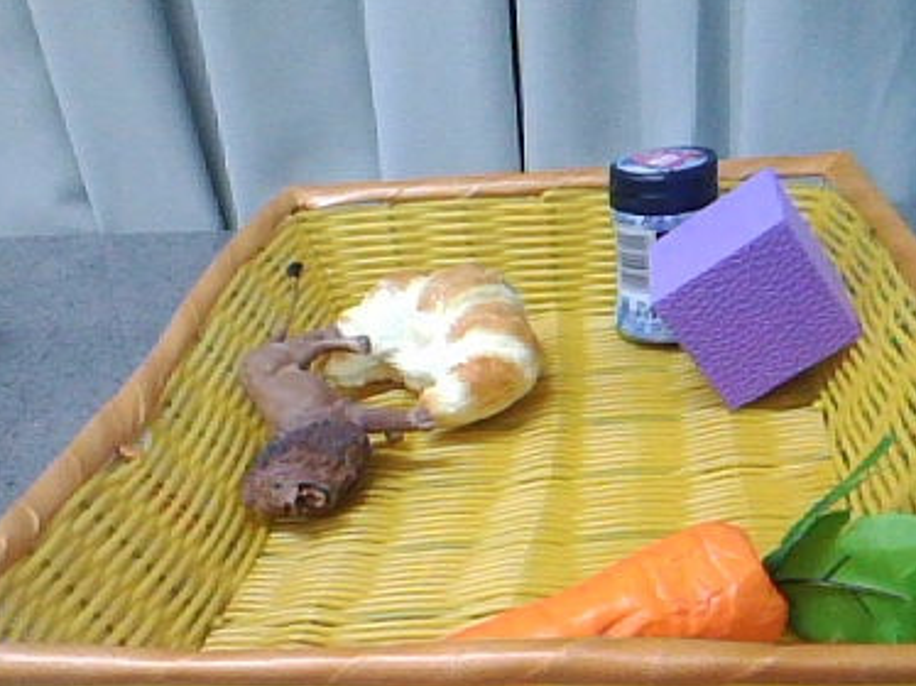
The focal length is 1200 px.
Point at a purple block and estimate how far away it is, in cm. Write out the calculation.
Position in the image: (748, 287)
Endpoints: (698, 214), (800, 373)
Apparent span = √((800 - 698)² + (373 - 214)²) = 189 px
True span ≈ 7.7 cm
Distance = focal length · true span / apparent span = 1200 · 7.7 / 189 = 48.9 cm
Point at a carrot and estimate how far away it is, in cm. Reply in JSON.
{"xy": [699, 581], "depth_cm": 32.4}
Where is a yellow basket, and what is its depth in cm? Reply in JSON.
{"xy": [270, 679], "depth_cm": 27.1}
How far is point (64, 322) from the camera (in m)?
0.670
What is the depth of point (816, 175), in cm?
56.5
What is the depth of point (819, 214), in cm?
55.5
